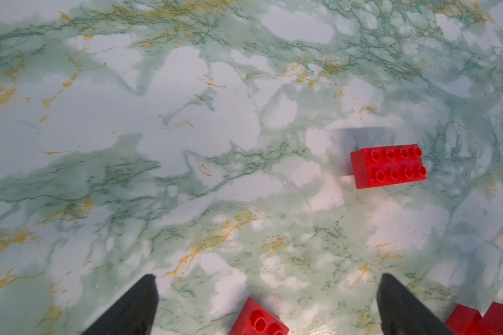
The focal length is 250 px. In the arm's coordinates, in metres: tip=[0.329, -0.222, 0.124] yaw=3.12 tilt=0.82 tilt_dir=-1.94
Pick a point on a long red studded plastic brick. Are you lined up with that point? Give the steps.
Long red studded plastic brick: at (387, 166)
Where the gripper would land if it went straight down: (213, 255)
Error right in the image ≈ 0.141 m
Error up in the image ≈ 0.067 m
Image right, in the arm's axes = (cos(yaw), sin(yaw)) = (cos(3.12), sin(3.12)) = (-1.000, 0.022)
Image up, in the arm's axes = (-sin(yaw), cos(yaw)) = (-0.022, -1.000)
Move = error right * image right + error up * image up = 0.141 * (-1.000, 0.022) + 0.067 * (-0.022, -1.000) = (-0.142, -0.064) m
Goal = tip + move = (0.329, -0.222) + (-0.142, -0.064) = (0.187, -0.286) m
Distance to move = sqrt((-0.142)^2 + (-0.064)^2) = 0.156 m
Lined up (within 0.02 m)? 0.156 >= 0.02, so no
